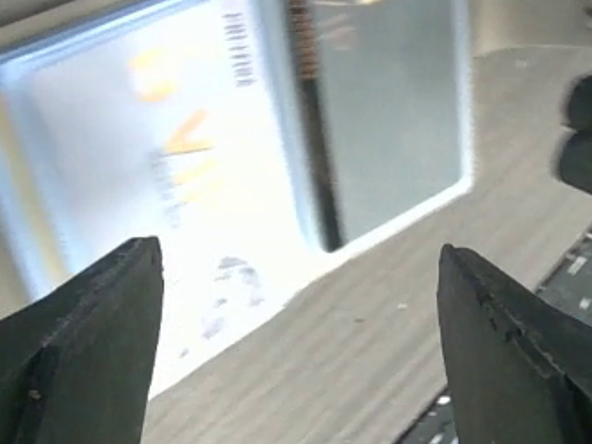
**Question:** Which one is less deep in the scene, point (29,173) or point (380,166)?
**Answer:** point (29,173)

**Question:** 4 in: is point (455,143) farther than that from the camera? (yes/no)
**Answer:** yes

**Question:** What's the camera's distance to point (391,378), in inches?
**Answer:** 11.2 in

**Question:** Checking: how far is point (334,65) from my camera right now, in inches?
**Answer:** 7.5 in

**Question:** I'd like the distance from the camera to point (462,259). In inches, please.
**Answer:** 5.2 in

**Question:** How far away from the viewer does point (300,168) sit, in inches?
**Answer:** 7.7 in

